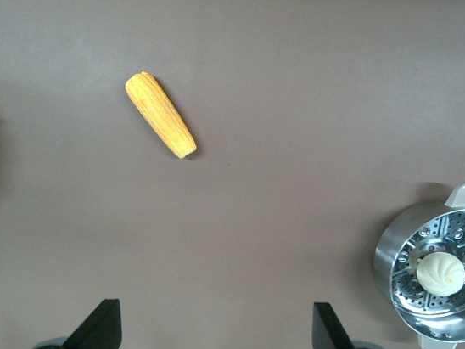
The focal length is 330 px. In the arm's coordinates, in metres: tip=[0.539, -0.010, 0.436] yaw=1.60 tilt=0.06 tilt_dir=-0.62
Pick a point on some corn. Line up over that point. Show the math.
Corn: at (151, 101)
Spot straight below the gripper: (241, 183)
Error right in the image ≈ -0.143 m
Error up in the image ≈ 0.142 m
Image right, in the arm's axes = (cos(yaw), sin(yaw)) = (cos(1.60), sin(1.60)) = (-0.029, 1.000)
Image up, in the arm's axes = (-sin(yaw), cos(yaw)) = (-1.000, -0.029)
Move = error right × image right + error up × image up = -0.143 × (-0.029, 1.000) + 0.142 × (-1.000, -0.029) = (-0.138, -0.147) m
Goal = tip + move = (0.539, -0.010) + (-0.138, -0.147) = (0.401, -0.157) m
Length of the move = √((-0.138)² + (-0.147)²) = 0.202 m
Already lined up (within 0.02 m)? 0.202 ≥ 0.02, so no
